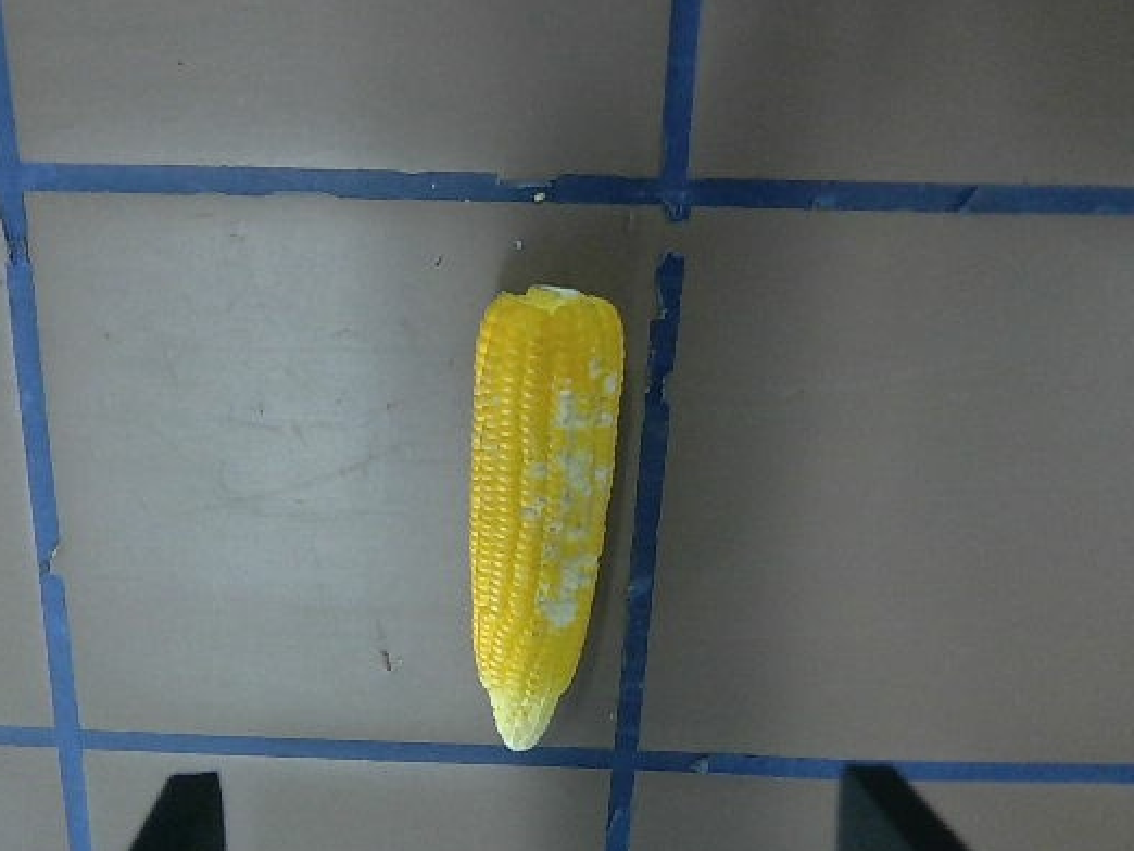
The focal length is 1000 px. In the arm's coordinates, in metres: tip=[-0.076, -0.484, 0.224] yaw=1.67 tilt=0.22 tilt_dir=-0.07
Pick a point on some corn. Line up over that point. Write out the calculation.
Corn: pixel (548, 385)
Where the gripper would land: (501, 420)
Error right in the image ≈ 0.014 m
Error up in the image ≈ 0.014 m
Image right, in the arm's axes = (cos(yaw), sin(yaw)) = (cos(1.67), sin(1.67)) = (-0.099, 0.995)
Image up, in the arm's axes = (-sin(yaw), cos(yaw)) = (-0.995, -0.099)
Move = error right × image right + error up × image up = 0.014 × (-0.099, 0.995) + 0.014 × (-0.995, -0.099) = (-0.015, 0.013) m
New position = tip + move = (-0.076, -0.484) + (-0.015, 0.013) = (-0.091, -0.471) m
Length of the move = √((-0.015)² + 0.013²) = 0.01985 m
Lined up before the move (within 0.02 m)? 0.01985 < 0.02, so yes
